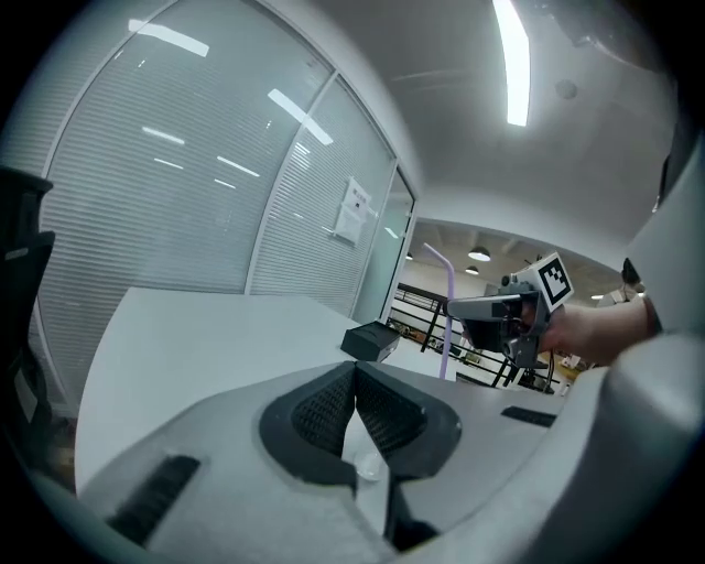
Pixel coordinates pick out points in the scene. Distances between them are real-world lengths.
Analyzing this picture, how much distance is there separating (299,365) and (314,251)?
0.84 meters

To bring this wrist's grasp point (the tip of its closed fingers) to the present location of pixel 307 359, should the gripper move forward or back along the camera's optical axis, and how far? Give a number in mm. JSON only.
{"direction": "forward", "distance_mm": 351}

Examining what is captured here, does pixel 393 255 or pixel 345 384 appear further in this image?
pixel 393 255

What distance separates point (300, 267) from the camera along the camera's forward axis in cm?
106.7

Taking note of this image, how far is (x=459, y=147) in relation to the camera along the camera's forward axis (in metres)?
1.97

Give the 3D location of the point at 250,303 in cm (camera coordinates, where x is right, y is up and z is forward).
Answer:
(-48.2, -10.9, 70.7)

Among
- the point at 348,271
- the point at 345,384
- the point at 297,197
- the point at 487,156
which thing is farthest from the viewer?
the point at 487,156

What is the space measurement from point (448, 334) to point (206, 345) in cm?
55.9

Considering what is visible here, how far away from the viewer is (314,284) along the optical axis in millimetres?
1210

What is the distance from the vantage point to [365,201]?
1390mm

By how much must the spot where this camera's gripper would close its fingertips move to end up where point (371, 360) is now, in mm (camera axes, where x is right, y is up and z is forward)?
(53, -209, 396)

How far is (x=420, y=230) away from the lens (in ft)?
15.18

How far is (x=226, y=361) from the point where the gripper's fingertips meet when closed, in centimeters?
41.3

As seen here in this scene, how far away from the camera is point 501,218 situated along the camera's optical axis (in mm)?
1789

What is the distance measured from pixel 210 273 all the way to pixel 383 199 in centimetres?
161.9

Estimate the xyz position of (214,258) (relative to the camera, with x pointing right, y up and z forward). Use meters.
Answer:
(-0.647, 0.103, 0.640)

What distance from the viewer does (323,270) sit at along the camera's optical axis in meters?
1.24

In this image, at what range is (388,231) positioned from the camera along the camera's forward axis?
1982 millimetres

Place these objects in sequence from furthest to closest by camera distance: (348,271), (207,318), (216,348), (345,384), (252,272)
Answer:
1. (348,271)
2. (252,272)
3. (207,318)
4. (216,348)
5. (345,384)

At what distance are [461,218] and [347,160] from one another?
1.93 meters

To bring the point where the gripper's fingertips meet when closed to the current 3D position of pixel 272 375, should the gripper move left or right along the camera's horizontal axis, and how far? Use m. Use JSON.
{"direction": "left", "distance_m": 0.204}

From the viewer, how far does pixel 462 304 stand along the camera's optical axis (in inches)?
7.89

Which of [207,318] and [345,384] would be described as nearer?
[345,384]

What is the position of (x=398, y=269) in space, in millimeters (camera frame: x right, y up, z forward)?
(689, 168, 2471)

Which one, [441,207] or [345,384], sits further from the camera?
[441,207]

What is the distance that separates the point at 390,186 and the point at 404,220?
2.497 feet

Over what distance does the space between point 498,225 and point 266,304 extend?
280.8 centimetres
